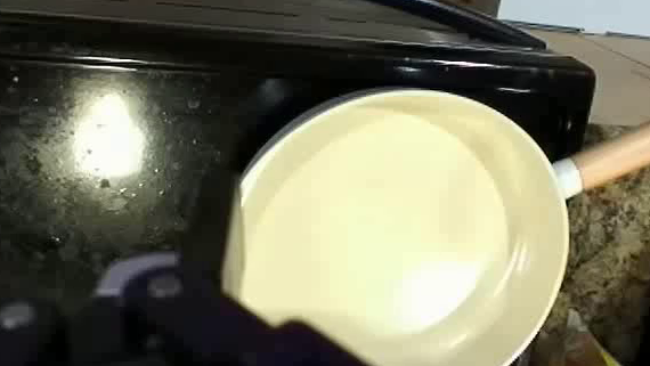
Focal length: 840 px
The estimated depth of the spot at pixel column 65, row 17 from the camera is 619 mm.
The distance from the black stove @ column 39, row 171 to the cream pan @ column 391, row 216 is 291 mm.
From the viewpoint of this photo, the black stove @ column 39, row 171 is 643 mm away.
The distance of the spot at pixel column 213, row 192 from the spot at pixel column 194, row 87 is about 518 mm.
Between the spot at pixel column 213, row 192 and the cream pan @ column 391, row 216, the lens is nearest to the spot at pixel column 213, row 192.
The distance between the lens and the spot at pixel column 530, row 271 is 739 mm.
